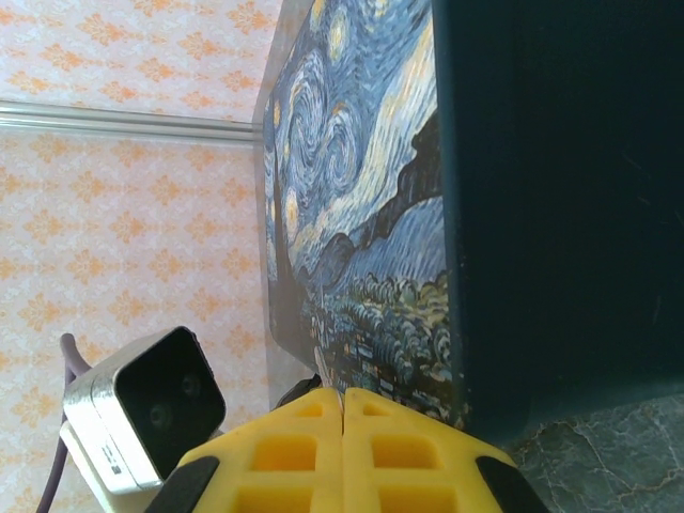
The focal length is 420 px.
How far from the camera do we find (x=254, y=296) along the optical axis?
2.556ft

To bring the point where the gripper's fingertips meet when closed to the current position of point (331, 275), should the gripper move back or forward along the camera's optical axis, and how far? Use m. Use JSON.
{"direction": "forward", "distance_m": 0.041}

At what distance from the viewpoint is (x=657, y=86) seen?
82 mm

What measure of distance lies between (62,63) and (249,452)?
751 mm

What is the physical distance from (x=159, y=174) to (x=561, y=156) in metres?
0.805

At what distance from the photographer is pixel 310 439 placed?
71 millimetres

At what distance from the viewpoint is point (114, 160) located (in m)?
0.750

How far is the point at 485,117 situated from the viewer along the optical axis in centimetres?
7.3

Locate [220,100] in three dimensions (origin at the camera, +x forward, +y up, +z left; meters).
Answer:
(0.740, 0.271, 0.224)

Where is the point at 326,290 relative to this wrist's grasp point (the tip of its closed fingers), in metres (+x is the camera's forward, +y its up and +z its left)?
(0.047, 0.023, 0.007)

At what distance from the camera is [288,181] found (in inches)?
7.08

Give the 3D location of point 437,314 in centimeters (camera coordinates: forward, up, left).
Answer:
(7.8, -1.2, -1.7)

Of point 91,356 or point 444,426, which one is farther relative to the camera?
point 91,356

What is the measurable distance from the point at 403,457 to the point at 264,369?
0.721 metres

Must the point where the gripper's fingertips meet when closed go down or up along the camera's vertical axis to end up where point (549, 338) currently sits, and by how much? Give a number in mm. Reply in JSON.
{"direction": "up", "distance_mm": 20}

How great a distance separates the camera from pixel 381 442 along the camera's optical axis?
71mm

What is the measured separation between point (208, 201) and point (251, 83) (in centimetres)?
23.2

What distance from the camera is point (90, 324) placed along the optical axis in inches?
26.79

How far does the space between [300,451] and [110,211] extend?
779 mm

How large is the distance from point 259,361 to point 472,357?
72.7cm

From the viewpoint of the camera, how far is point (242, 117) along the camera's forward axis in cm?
79.7

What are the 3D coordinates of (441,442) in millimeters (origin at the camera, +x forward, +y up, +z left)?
(68, -31, -16)

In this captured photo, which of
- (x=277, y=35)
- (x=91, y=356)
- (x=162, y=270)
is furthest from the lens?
(x=162, y=270)

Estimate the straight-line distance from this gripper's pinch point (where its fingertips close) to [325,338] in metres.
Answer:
0.054

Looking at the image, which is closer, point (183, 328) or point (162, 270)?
point (183, 328)

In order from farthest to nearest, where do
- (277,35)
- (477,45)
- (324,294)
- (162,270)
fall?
(162,270)
(277,35)
(324,294)
(477,45)

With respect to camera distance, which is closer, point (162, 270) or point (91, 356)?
point (91, 356)
